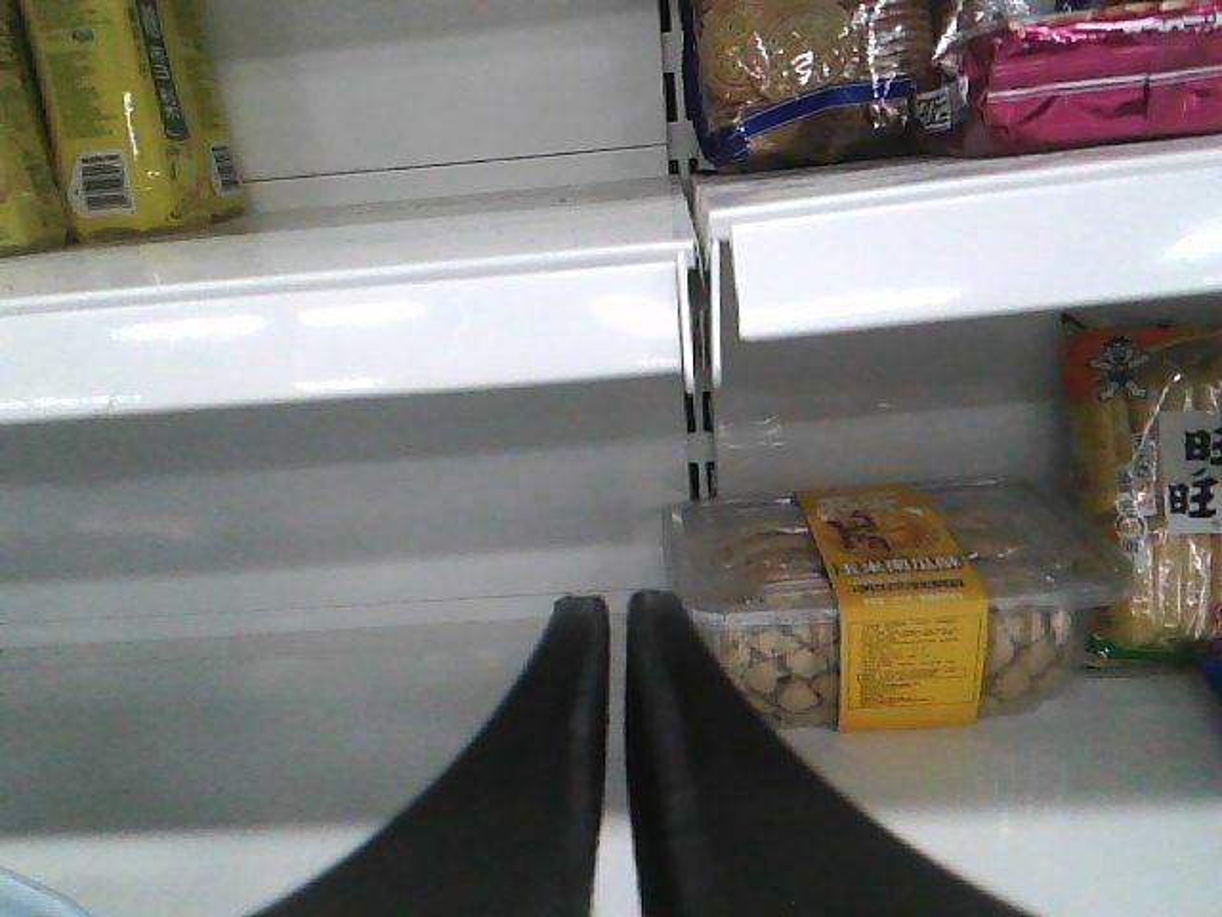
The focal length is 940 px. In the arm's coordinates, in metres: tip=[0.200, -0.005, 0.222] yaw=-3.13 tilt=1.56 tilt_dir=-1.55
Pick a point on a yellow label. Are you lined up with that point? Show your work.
Yellow label: at (909, 593)
Where the gripper would land, going straight down: below the picture
Offset right in the picture ≈ 0.136 m
Offset up in the picture ≈ 0.307 m
Picture right, in the arm's axes = (cos(yaw), sin(yaw)) = (cos(-3.13), sin(-3.13)) = (-1.000, -0.012)
Picture up, in the arm's axes = (-sin(yaw), cos(yaw)) = (0.012, -1.000)
Move = offset right * picture right + offset up * picture up = 0.136 * (-1.000, -0.012) + 0.307 * (0.012, -1.000) = (-0.132, -0.309) m
Target = tip + move = (0.200, -0.005) + (-0.132, -0.309) = (0.068, -0.314) m
Distance to move = sqrt((-0.132)^2 + (-0.309)^2) = 0.336 m
Lined up (within 0.02 m)? 0.336 >= 0.02, so no
